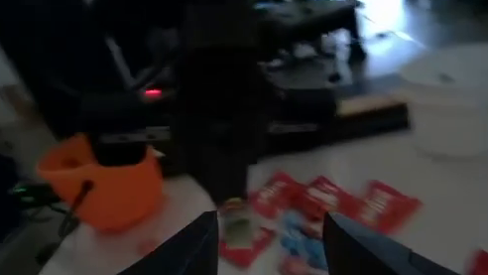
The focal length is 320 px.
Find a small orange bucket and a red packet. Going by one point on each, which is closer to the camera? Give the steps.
Small orange bucket: at (123, 199), depth ≈ 50.1 cm
Red packet: at (242, 256), depth ≈ 40.3 cm
Depths: 40.3 < 50.1
Closer: red packet
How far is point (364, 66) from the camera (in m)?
3.058
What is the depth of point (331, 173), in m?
0.506
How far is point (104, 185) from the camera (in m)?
0.475
